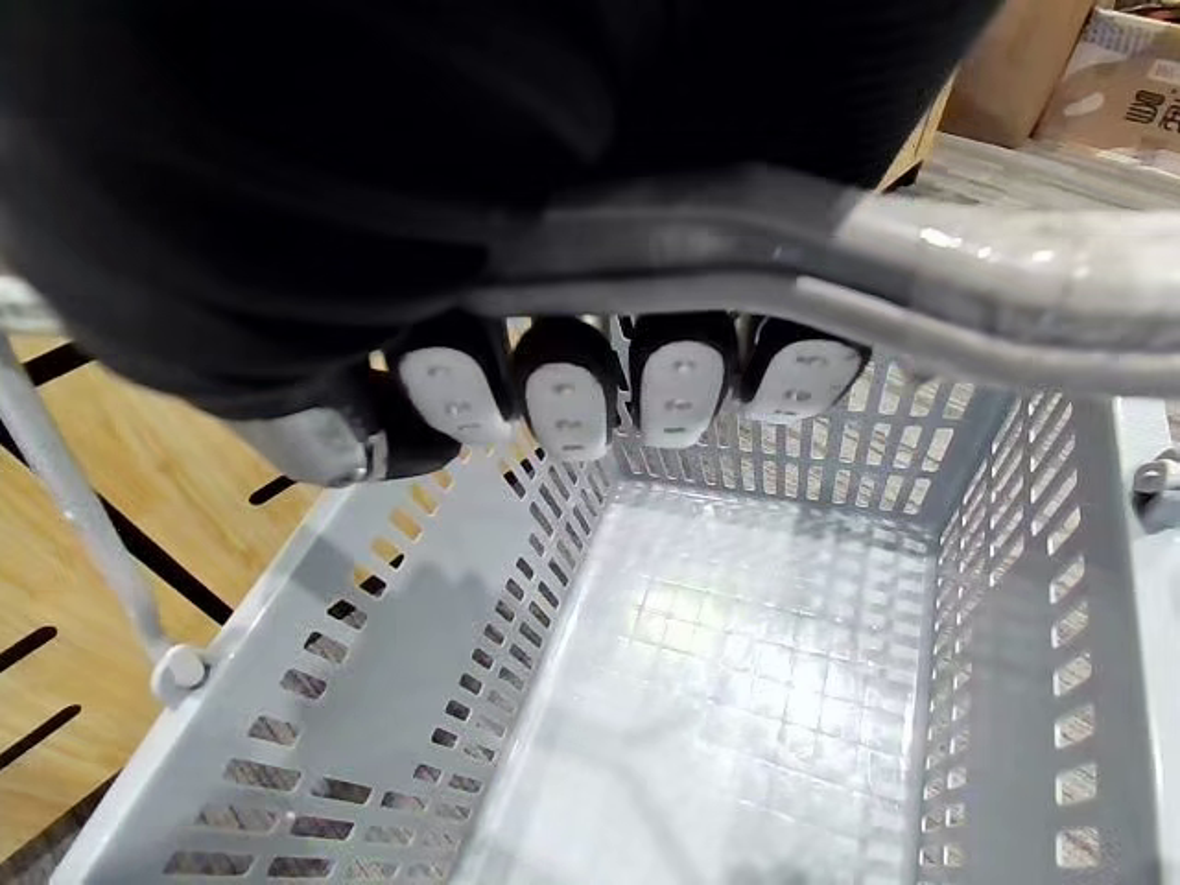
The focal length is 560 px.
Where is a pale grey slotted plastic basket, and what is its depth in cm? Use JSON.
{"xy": [830, 649], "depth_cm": 31.6}
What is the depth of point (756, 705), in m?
0.308
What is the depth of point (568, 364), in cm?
8.2
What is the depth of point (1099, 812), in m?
0.116
